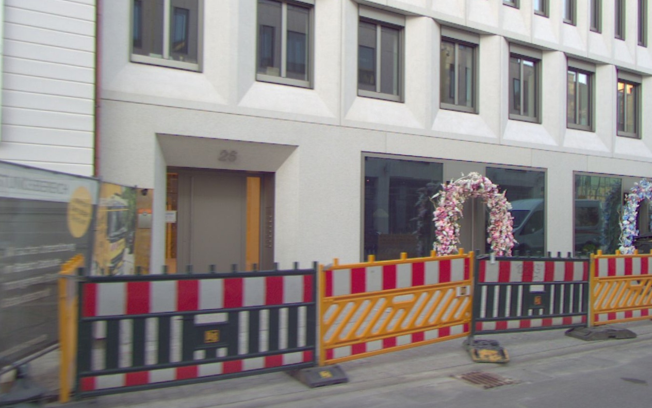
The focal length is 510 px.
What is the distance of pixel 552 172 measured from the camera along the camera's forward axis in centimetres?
1542

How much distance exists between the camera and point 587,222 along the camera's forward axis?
2002 cm

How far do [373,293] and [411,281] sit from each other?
0.55 meters

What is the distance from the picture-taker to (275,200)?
38.3ft

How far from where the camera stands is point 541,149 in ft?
49.9

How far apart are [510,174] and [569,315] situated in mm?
35114

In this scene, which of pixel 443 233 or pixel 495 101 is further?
pixel 495 101

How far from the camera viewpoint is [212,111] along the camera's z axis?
10.5 metres

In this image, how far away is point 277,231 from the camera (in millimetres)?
11618

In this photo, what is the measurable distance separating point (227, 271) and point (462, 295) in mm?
2899

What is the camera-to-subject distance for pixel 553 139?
15583mm

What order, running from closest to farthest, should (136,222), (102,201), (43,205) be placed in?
(43,205), (102,201), (136,222)

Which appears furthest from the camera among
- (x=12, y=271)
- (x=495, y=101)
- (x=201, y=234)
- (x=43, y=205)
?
(x=495, y=101)

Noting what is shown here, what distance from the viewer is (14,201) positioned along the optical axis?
4602 millimetres

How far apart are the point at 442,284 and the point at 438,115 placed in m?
8.50

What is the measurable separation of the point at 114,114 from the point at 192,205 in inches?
109

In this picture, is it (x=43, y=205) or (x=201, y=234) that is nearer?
(x=43, y=205)

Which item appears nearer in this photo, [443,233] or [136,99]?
[136,99]

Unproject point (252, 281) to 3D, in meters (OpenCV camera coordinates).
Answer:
(-0.67, 0.68, 4.63)

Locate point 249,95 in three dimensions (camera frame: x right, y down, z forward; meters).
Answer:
(-1.63, -2.24, 10.97)

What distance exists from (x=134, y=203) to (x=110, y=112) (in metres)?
1.68

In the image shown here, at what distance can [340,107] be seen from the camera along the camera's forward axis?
39.2ft

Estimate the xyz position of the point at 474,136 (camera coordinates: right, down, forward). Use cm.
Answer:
(410, -177, 1397)
